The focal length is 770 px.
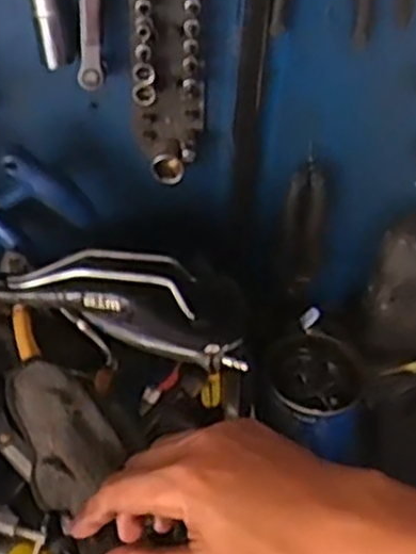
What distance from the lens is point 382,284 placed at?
84.1 cm

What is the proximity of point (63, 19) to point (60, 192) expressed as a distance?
15.9 cm

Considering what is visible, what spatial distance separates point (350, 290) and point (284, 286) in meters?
0.083

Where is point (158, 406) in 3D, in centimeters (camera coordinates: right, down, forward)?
(-4.5, 11.8, 71.0)

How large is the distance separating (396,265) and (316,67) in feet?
0.771

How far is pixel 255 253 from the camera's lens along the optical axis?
82.6cm

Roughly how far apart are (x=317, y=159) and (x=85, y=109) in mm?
237

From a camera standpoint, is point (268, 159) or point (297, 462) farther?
point (268, 159)

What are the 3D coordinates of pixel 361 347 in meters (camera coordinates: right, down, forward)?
(0.186, 0.085, 0.934)

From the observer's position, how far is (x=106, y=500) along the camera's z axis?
1.386 feet

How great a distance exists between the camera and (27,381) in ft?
2.217

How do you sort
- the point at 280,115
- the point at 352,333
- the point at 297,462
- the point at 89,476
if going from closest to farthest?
the point at 297,462, the point at 89,476, the point at 280,115, the point at 352,333

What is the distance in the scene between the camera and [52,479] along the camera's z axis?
24.51 inches

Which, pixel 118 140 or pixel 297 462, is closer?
pixel 297 462

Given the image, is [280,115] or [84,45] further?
[280,115]

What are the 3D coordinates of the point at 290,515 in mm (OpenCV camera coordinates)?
(42, 120, 395)

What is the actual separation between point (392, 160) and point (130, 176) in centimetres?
26.9

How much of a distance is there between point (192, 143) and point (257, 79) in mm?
89

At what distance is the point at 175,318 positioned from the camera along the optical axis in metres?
0.668

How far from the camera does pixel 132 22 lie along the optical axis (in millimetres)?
673

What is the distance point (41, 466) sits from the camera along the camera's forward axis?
63.6 centimetres

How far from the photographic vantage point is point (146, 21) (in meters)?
0.661

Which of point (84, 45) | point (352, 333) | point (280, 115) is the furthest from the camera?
point (352, 333)
